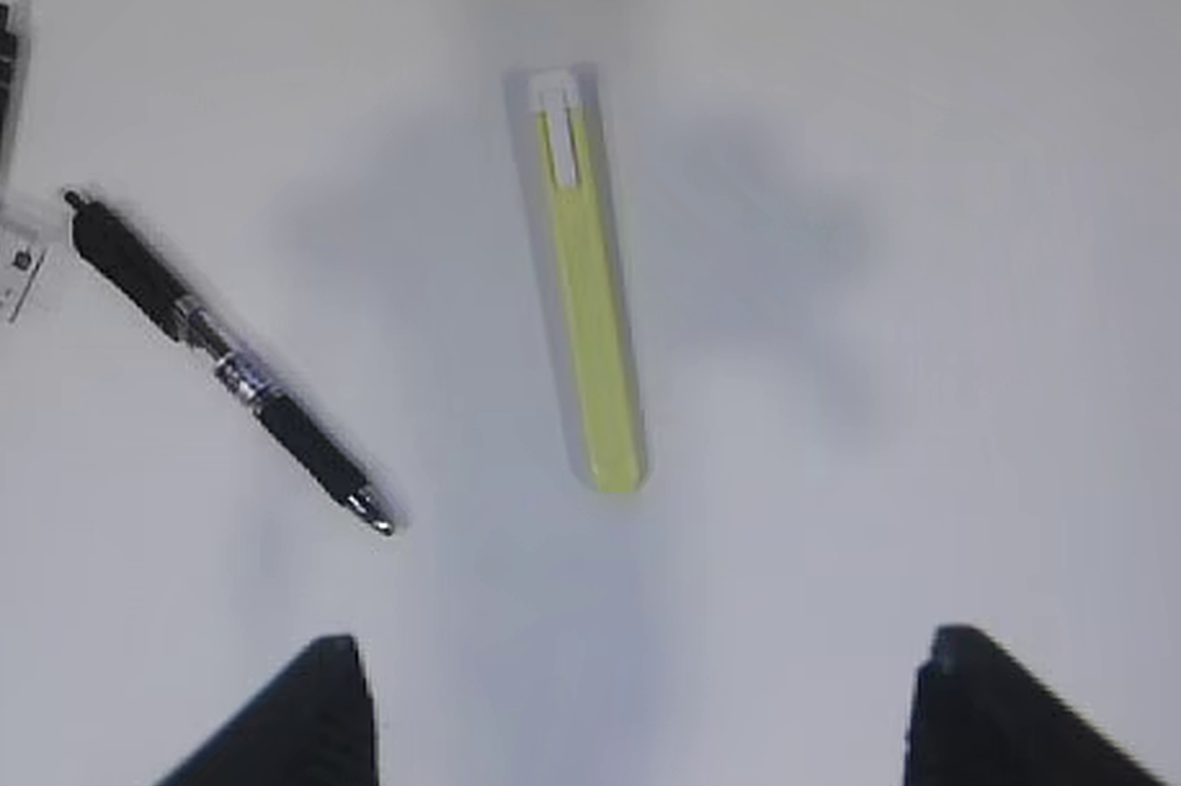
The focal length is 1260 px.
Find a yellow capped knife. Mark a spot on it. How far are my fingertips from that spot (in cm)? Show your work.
Where the fingertips would meet: pixel (631, 666), depth ≈ 12.1 cm
Yellow capped knife: pixel (591, 274), depth ≈ 37.5 cm
Ahead = object depth - fingertip depth = 37.5 - 12.1 = 25.4 cm
Right of the fingertips ≈ -1.4 cm
Down from the fingertips ≈ -6.3 cm
Total distance = sqrt(ahead^2 + right^2 + down^2) = sqrt(25.4^2 + (-1.4)^2 + (-6.3)^2) = 26.2 cm
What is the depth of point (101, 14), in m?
0.406
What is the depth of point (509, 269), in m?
0.387
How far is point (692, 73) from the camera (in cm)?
38.5
